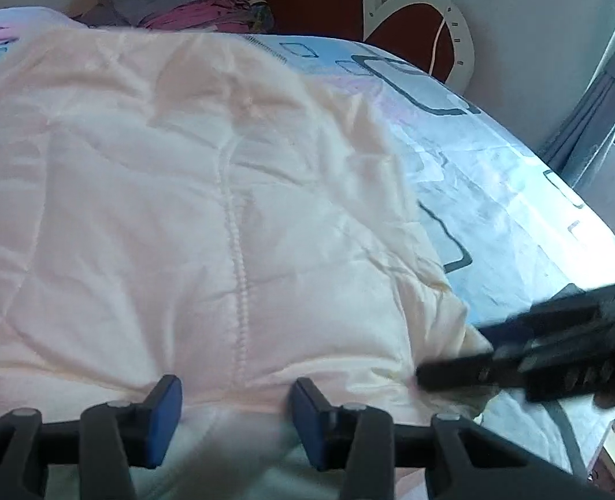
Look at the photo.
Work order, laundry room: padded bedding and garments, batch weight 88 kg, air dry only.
Please identify which of pixel [24, 23] and pixel [226, 284] is nearest the camera. Answer: Pixel [226, 284]
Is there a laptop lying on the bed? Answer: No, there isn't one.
How far is pixel [136, 248] located from the large cream quilted garment located at [192, 218], in centimetres? Answer: 2.5 cm
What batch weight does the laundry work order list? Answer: The work order lists a batch weight of 88 kg.
Using depth, how far is pixel [438, 188] from pixel [542, 130], in centimetres? Answer: 78.4 cm
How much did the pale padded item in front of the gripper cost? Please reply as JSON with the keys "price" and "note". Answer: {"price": null, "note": "The photo doesn't show what it cost, so I can't tell."}
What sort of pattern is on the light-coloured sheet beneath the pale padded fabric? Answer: It has dark rounded-rectangle outlines scattered over a pale blue and white background.
